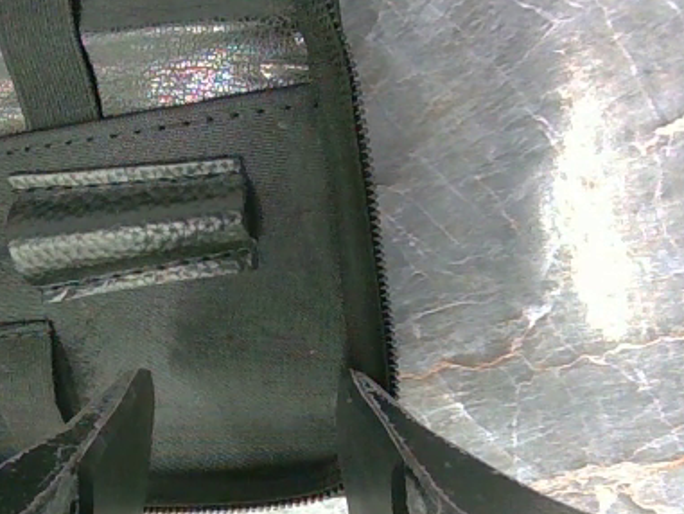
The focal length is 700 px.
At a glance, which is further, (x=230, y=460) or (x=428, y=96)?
(x=230, y=460)

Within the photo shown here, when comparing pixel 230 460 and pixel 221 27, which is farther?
pixel 230 460

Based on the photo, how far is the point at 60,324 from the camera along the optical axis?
0.510ft

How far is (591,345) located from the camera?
0.147 m

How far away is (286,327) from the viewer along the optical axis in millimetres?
147

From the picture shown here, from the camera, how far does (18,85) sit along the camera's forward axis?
0.141 meters

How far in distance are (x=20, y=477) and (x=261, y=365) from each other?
0.069 m

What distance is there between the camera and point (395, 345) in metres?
0.153

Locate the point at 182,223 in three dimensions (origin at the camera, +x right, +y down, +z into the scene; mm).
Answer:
(-32, -7, 139)

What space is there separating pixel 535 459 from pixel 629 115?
74mm

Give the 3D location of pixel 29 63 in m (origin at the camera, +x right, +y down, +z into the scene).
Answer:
(-0.064, -0.040, 0.138)

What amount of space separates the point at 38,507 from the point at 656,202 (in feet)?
0.385

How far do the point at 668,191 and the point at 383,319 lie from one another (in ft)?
0.187

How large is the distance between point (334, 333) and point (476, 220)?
1.42 inches

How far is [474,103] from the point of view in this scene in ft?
0.447

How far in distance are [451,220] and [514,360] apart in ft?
0.108

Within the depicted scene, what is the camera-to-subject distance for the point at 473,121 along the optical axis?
0.137 m

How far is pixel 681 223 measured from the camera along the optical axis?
0.138 meters

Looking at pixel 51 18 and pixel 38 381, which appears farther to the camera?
pixel 38 381

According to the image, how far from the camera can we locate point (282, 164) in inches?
5.40

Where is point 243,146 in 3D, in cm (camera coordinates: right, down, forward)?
(-1.9, -2.1, 13.7)
